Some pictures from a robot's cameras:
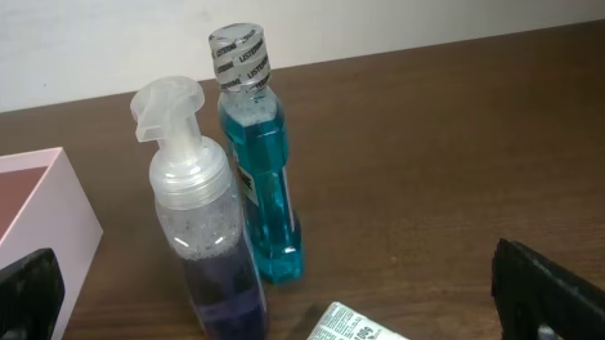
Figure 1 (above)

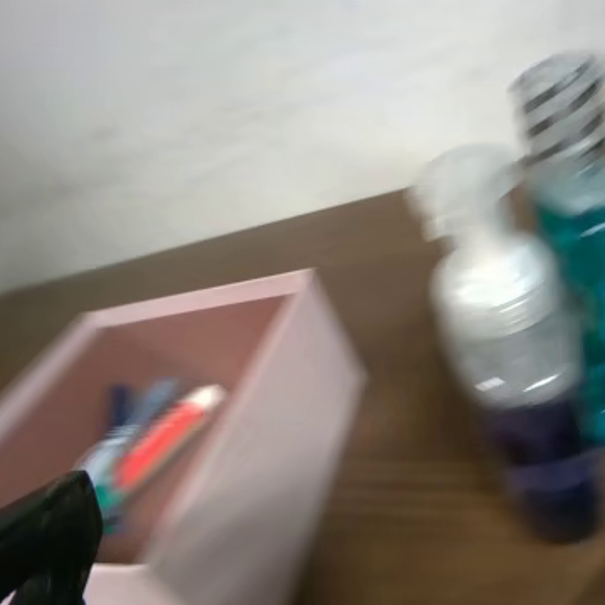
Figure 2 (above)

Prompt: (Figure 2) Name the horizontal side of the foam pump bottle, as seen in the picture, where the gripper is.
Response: Left.

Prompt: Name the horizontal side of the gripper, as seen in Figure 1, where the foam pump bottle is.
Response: Left.

